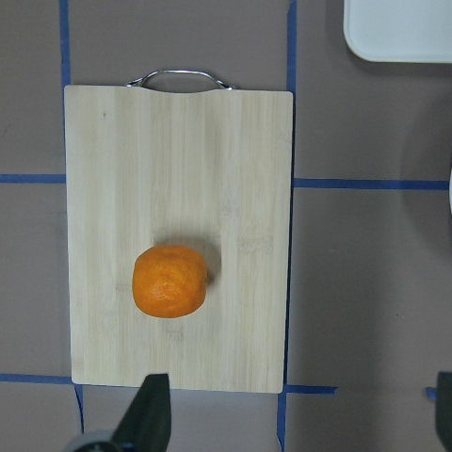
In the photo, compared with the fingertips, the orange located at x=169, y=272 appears higher.
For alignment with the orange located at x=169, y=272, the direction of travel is left.
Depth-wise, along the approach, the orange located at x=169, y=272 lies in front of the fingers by 0.26 m.
